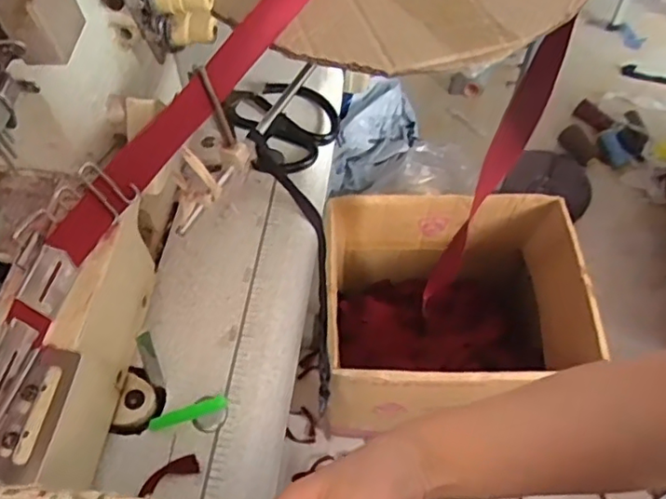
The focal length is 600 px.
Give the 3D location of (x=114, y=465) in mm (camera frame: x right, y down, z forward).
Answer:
(-147, 145, 393)

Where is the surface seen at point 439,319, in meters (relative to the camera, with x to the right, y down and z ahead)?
(0.190, 0.127, 1.098)

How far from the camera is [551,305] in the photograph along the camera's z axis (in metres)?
1.07

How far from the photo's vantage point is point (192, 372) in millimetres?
426

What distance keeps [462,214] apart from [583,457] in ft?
2.30

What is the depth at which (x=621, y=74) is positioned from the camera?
60.45 inches

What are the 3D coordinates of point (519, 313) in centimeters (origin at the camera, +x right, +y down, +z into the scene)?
(32.7, 11.3, 108.3)

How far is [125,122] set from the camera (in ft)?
1.25

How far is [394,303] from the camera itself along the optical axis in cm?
116.2

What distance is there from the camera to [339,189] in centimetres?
132.7

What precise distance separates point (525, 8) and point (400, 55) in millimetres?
105

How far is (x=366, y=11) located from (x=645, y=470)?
353 mm

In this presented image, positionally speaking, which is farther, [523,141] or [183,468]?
[523,141]

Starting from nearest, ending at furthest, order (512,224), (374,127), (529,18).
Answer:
(529,18) → (512,224) → (374,127)

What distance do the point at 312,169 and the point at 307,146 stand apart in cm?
2.3

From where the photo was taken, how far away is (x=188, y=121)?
382 mm

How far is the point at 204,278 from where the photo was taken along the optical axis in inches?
18.46

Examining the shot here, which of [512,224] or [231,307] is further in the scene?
[512,224]

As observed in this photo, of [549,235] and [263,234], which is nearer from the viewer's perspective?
[263,234]

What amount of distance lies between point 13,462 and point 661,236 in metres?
1.37

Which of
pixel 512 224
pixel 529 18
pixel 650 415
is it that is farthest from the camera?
pixel 512 224

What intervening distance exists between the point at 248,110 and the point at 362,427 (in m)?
0.67

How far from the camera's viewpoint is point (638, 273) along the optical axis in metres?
1.32
